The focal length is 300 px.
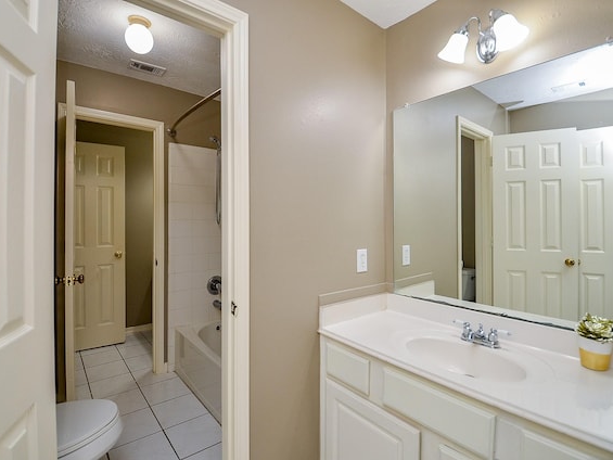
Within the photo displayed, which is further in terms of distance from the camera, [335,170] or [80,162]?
[80,162]

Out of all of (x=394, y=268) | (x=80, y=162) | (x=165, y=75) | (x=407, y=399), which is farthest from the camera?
(x=80, y=162)

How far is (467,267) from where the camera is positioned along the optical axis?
4.98 feet

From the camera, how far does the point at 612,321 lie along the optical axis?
1107mm

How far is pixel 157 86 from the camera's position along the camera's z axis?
249 cm

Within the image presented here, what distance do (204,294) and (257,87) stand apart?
2.11 metres

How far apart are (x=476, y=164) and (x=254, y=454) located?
1.63m

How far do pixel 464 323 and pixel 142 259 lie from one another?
3535 mm

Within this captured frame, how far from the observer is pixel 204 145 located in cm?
280

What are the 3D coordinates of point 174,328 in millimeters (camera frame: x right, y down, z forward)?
(-1179, 871, 2631)

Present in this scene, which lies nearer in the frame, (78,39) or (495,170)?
(495,170)

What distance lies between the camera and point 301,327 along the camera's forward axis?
140cm

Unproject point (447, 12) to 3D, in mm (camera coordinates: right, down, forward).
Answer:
(677, -1051, 1501)

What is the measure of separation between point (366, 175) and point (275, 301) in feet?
2.78

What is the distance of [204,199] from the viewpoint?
112 inches

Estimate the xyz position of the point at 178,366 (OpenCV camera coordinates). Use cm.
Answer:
(-113, 119, 260)

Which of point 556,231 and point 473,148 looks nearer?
point 556,231

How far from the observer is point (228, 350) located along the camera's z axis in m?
1.20

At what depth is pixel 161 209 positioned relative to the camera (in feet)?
8.34

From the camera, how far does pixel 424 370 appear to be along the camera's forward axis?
1034mm

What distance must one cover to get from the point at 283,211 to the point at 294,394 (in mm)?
839

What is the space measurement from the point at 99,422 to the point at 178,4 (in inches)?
68.7

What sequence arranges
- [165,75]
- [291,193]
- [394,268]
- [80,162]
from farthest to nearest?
[80,162] → [165,75] → [394,268] → [291,193]
